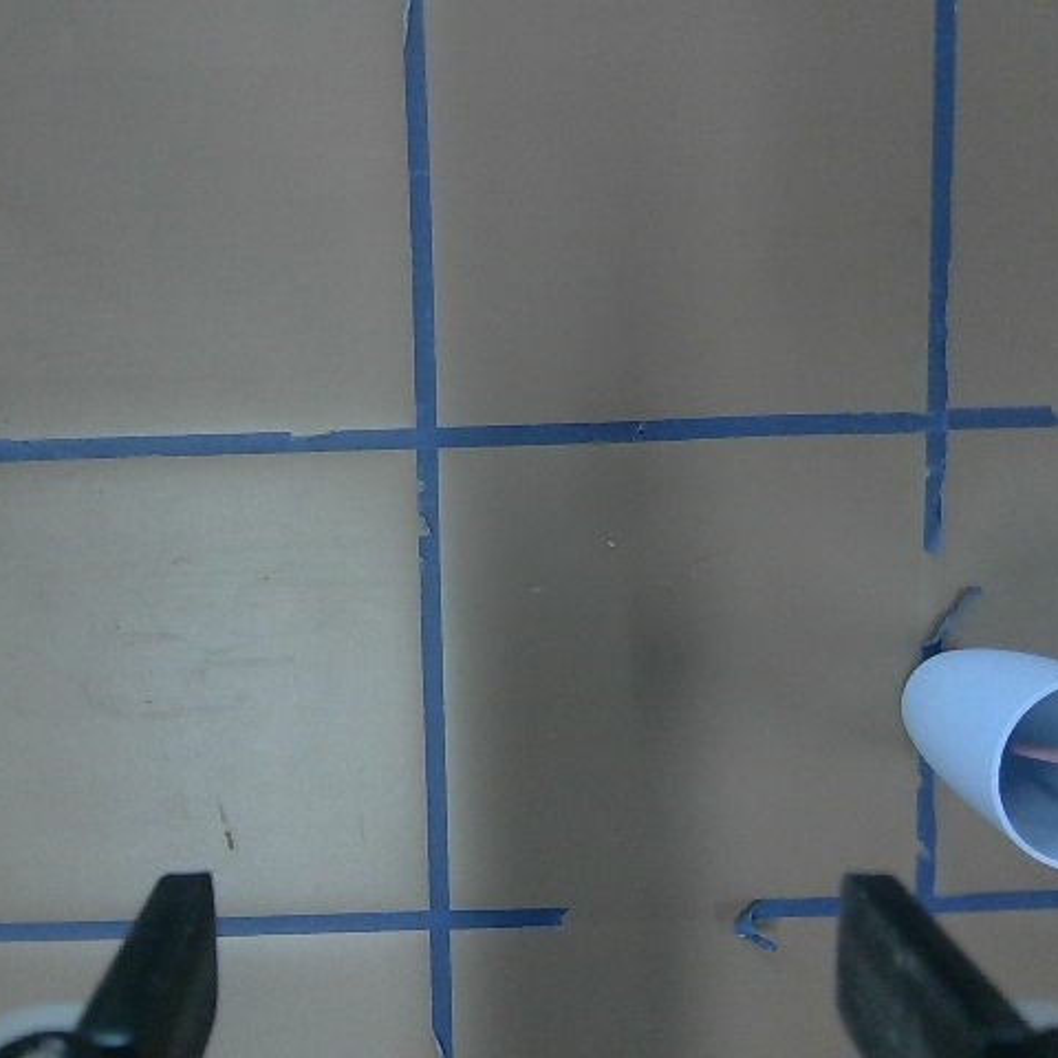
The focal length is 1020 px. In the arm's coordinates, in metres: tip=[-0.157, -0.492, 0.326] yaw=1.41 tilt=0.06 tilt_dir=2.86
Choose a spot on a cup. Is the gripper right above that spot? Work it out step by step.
Cup: at (975, 704)
Where the gripper would land: (467, 613)
Error right in the picture ≈ 0.208 m
Error up in the picture ≈ -0.032 m
Picture right, in the arm's axes = (cos(yaw), sin(yaw)) = (cos(1.41), sin(1.41)) = (0.160, 0.987)
Picture up, in the arm's axes = (-sin(yaw), cos(yaw)) = (-0.987, 0.160)
Move = error right · picture right + error up · picture up = 0.208 · (0.160, 0.987) + (-0.032) · (-0.987, 0.160) = (0.065, 0.200) m
New position = tip + move = (-0.157, -0.492) + (0.065, 0.200) = (-0.092, -0.292) m
Length of the move = √(0.065² + 0.200²) = 0.210 m
Lined up (within 0.02 m)? 0.210 ≥ 0.02, so no
